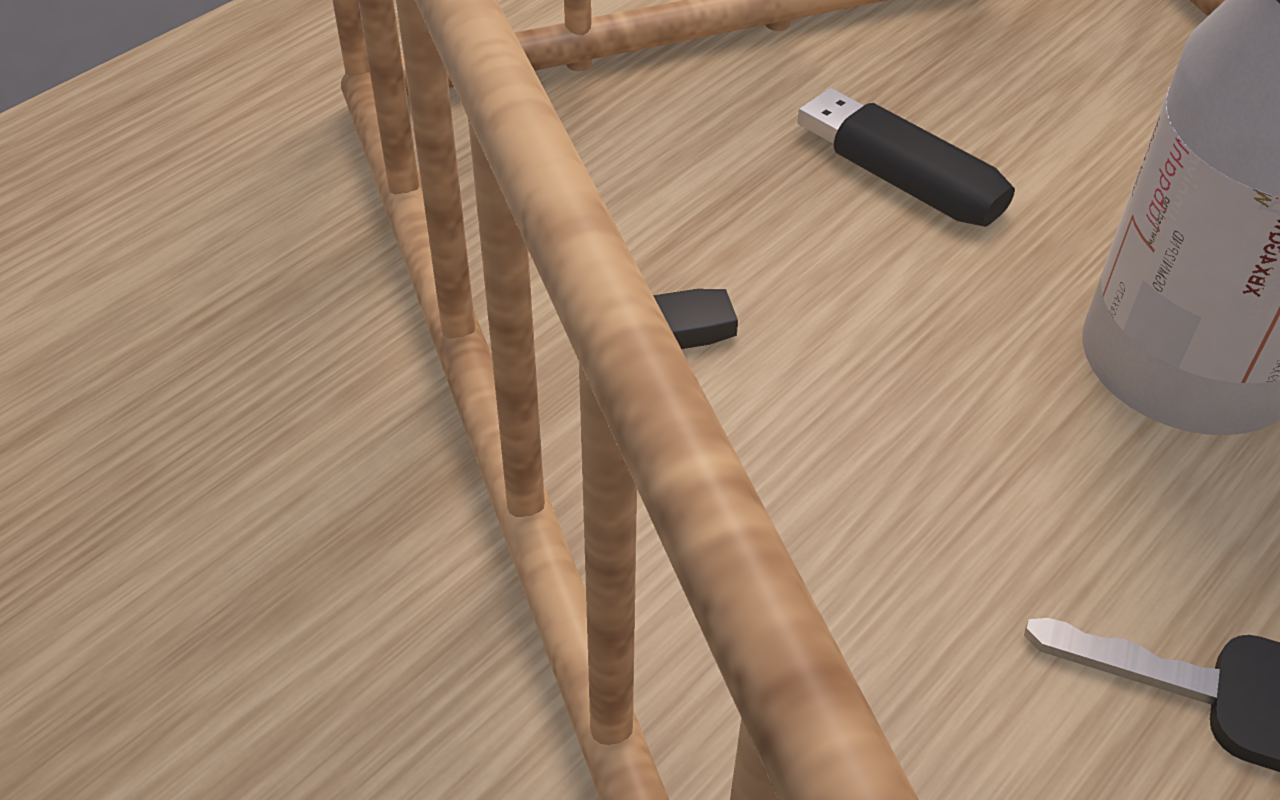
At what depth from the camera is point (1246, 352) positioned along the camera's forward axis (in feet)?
0.81

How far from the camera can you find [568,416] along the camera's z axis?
0.26 m

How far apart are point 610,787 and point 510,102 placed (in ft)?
0.34

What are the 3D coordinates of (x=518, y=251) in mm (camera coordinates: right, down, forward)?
(-17, -21, 189)

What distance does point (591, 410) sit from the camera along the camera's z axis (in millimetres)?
149

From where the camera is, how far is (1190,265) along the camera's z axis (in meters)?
0.24

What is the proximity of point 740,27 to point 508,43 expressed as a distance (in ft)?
0.62

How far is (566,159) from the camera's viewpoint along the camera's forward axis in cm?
15.1

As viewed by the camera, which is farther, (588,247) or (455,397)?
(455,397)

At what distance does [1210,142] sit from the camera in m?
0.22

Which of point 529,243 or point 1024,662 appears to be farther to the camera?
point 1024,662

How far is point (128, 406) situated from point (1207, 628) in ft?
0.67

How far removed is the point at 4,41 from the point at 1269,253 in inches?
15.44

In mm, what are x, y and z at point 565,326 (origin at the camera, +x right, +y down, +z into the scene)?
(-8, -8, 140)

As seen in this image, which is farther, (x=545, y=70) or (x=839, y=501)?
(x=545, y=70)

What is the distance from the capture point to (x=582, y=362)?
13.6 cm

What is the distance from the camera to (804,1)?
34.6 cm
